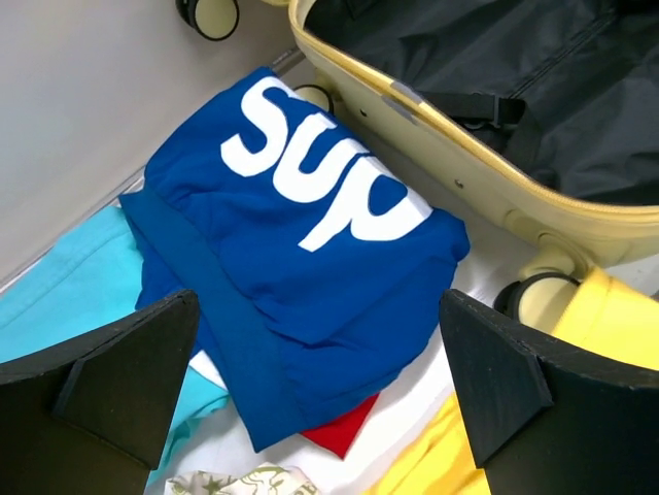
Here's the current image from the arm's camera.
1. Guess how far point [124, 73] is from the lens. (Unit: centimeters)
Approximately 44.9 centimeters
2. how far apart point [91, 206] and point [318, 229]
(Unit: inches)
Approximately 14.1 inches
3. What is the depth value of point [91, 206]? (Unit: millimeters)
Approximately 520 millimeters
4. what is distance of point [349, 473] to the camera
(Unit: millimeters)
Approximately 298 millimeters
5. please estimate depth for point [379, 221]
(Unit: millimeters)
Approximately 315 millimeters
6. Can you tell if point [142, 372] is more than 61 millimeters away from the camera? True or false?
True
